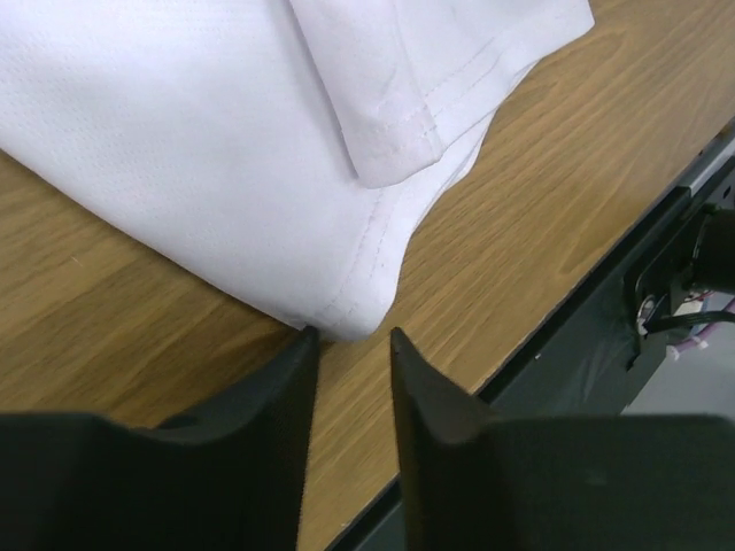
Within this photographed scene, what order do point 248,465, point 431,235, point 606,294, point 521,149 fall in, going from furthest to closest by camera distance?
1. point 606,294
2. point 521,149
3. point 431,235
4. point 248,465

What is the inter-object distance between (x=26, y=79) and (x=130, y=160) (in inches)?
0.92

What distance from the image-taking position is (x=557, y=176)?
22.5 centimetres

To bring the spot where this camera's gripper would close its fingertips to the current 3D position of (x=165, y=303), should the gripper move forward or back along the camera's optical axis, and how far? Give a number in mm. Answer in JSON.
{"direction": "back", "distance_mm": 27}

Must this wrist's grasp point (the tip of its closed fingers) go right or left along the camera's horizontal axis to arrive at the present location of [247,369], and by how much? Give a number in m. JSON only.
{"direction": "left", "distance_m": 0.032}

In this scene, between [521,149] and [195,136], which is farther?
[521,149]

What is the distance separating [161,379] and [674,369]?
0.429 metres

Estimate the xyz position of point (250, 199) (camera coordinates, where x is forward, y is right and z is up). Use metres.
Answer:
(0.126, -0.034, 0.023)

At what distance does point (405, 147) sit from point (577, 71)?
0.467ft

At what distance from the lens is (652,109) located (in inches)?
10.74

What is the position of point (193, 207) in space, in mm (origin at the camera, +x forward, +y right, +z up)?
(116, -46, 19)

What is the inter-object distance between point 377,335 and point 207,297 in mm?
68

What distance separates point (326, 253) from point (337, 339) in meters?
0.033

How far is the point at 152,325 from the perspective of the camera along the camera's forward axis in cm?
12.1

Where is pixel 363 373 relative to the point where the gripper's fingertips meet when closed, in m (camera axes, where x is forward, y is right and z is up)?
(0.024, 0.004, -0.017)

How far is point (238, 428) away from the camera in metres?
0.069

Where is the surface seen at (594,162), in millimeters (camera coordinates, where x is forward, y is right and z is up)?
(244, 122, 65)

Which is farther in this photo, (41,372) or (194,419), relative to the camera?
(41,372)

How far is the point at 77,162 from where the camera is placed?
0.327 ft

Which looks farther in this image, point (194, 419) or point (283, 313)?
point (283, 313)

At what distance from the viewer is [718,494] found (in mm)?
30

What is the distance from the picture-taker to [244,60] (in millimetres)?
116

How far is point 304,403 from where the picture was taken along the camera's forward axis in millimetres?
112

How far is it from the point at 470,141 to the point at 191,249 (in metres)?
0.102

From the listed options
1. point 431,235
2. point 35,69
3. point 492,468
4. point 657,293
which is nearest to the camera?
point 492,468

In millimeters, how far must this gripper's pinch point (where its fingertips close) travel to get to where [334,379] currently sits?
25

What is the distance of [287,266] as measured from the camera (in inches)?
5.33
